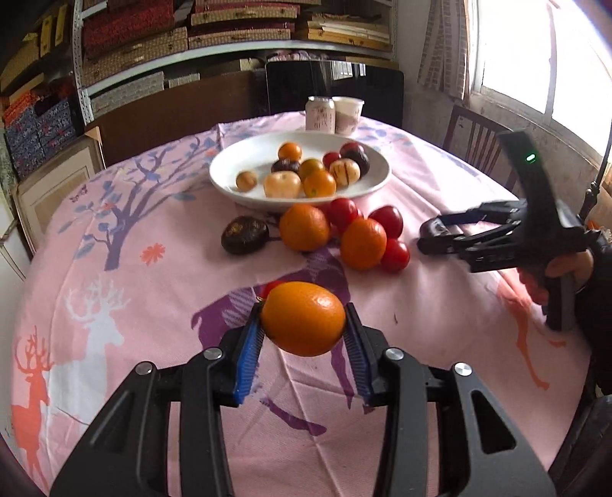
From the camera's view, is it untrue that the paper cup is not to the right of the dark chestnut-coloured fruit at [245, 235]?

yes

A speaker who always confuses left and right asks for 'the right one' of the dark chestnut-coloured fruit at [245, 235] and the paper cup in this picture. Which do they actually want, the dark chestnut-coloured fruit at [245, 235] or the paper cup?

the dark chestnut-coloured fruit

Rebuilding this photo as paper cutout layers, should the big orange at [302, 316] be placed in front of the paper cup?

yes

